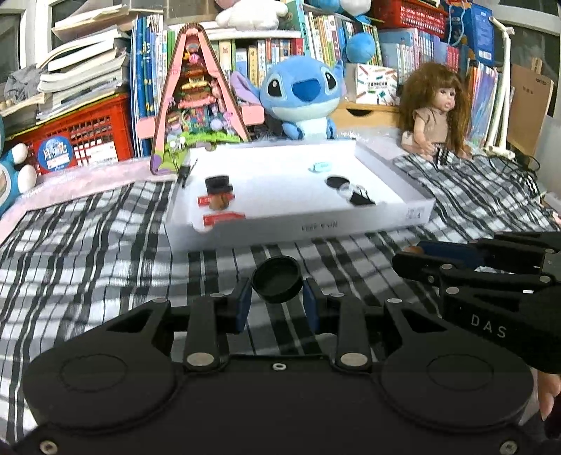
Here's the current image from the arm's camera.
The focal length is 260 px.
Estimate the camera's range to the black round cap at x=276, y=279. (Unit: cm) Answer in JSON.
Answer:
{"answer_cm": 16.4}
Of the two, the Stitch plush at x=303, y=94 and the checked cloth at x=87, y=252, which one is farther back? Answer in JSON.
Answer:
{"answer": "Stitch plush"}
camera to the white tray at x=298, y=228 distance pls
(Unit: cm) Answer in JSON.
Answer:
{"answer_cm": 25.1}
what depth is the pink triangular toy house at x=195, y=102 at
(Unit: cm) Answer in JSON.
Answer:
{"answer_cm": 38.3}
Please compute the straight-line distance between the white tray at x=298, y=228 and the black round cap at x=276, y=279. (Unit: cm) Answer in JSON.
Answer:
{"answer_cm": 9.4}
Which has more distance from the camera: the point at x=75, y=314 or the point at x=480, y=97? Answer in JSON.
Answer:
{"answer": "point at x=480, y=97"}
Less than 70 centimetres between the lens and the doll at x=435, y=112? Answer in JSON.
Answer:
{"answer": true}
